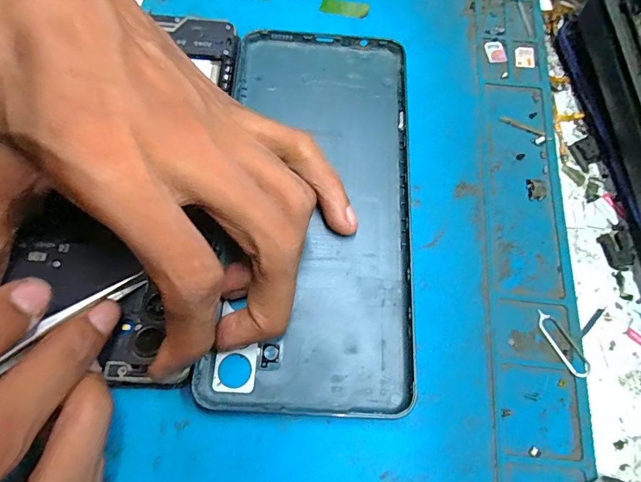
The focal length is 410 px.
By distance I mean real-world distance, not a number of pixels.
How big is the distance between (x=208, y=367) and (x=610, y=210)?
17.3 cm

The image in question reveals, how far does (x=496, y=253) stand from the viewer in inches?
6.38

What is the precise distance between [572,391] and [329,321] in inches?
3.52

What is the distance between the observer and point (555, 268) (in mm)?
161

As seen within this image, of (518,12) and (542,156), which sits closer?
(542,156)

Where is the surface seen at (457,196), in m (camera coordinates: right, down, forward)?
(0.057, -0.018, 0.170)

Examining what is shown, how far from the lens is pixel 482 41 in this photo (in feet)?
0.660

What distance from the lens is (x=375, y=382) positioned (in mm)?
143

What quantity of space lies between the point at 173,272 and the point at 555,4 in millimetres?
231

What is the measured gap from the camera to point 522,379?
14.6 centimetres

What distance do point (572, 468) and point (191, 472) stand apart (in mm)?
126

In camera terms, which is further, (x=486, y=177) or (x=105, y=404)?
(x=486, y=177)

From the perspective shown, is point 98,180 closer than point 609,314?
Yes

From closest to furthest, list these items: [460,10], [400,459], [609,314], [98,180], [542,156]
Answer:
[98,180] < [400,459] < [609,314] < [542,156] < [460,10]

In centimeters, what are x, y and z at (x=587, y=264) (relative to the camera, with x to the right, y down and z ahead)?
(10.8, 1.0, 16.4)

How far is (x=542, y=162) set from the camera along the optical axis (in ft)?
0.584

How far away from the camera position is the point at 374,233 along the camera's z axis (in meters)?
0.162

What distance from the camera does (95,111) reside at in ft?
0.346

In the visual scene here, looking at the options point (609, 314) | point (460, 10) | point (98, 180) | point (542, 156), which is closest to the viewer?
point (98, 180)

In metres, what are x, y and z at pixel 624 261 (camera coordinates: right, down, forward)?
(0.122, 0.008, 0.164)

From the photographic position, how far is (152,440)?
0.438 ft

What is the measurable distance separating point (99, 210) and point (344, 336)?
0.292 ft

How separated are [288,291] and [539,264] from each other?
103mm
